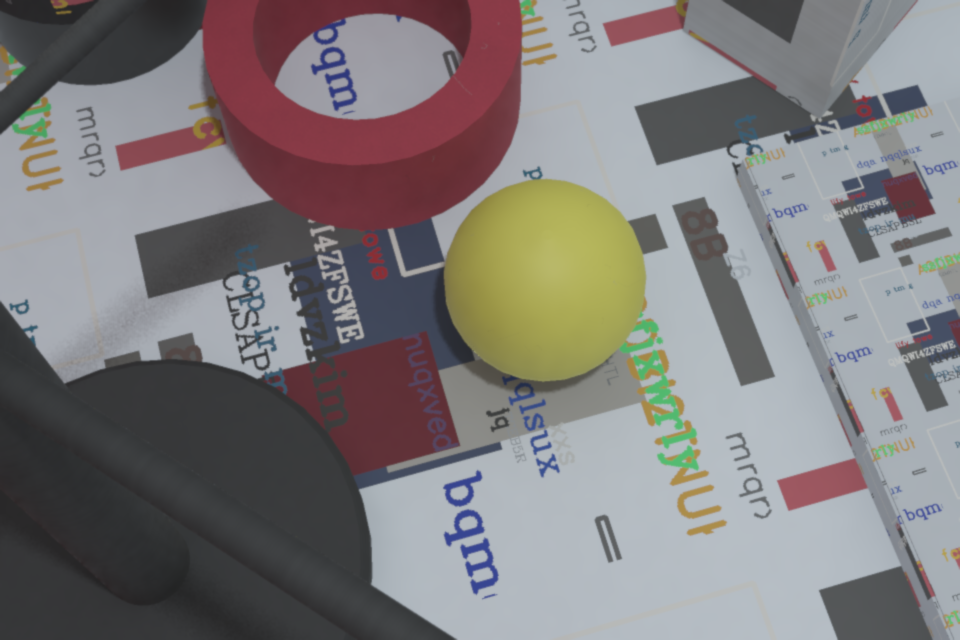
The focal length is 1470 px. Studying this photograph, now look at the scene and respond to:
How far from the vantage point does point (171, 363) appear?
1.637 ft

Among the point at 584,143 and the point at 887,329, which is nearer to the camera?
the point at 887,329

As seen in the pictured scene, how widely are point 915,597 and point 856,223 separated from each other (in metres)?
0.129

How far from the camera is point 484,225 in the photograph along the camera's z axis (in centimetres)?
46.7

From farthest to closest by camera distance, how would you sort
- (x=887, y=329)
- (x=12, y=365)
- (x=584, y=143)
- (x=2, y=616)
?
1. (x=584, y=143)
2. (x=887, y=329)
3. (x=2, y=616)
4. (x=12, y=365)

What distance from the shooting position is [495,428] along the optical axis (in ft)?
1.649

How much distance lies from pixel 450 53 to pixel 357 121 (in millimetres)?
81

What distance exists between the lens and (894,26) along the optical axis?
0.559 meters

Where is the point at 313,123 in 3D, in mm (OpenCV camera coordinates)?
(-56, -66, 495)

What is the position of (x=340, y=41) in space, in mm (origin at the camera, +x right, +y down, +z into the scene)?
(-54, -107, 565)

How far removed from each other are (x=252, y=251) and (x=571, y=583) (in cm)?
16.5

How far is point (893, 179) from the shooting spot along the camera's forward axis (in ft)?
1.705

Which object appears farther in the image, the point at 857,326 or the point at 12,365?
the point at 857,326

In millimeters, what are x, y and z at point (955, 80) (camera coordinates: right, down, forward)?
(179, -90, 554)

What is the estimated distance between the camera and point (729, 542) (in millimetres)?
486

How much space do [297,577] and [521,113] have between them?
317mm

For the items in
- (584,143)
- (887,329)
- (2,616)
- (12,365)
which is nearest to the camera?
(12,365)

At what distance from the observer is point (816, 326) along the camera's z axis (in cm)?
49.9

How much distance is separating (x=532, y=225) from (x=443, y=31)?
0.135 m

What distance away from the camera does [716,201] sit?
536 mm

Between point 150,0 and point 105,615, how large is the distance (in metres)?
0.218

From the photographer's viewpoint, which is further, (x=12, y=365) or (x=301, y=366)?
(x=301, y=366)

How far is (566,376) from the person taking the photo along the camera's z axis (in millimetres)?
479
